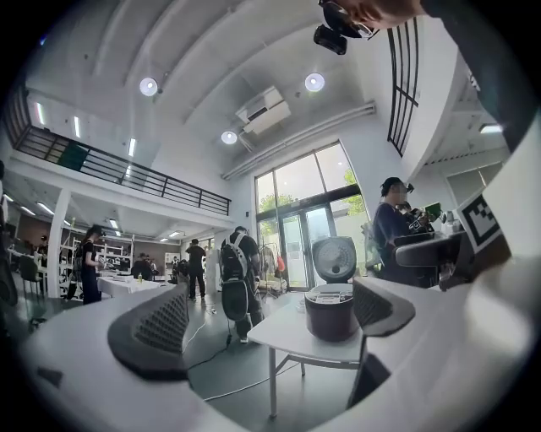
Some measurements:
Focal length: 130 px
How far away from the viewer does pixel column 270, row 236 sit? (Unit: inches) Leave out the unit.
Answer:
171.4
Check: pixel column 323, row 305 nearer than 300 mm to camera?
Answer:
no
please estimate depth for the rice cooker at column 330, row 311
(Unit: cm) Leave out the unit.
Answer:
35.2
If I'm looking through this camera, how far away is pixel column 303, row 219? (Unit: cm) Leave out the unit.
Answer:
379.4
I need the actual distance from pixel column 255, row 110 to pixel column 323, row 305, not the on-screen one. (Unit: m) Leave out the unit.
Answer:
4.105
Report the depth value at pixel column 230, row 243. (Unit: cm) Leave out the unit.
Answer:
153.2
